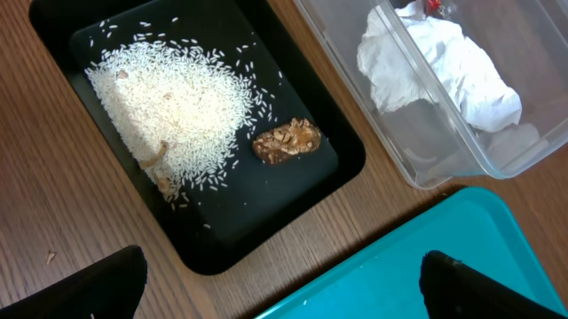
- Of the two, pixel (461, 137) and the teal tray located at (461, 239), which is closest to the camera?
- Pixel (461, 137)
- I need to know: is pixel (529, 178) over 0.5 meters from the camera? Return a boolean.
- False
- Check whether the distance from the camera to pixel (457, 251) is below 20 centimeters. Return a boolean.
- False
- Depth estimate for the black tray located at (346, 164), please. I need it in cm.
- 29.1 centimeters
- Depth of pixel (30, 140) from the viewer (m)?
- 0.246 meters
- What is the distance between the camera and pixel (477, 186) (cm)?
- 31.8 centimeters
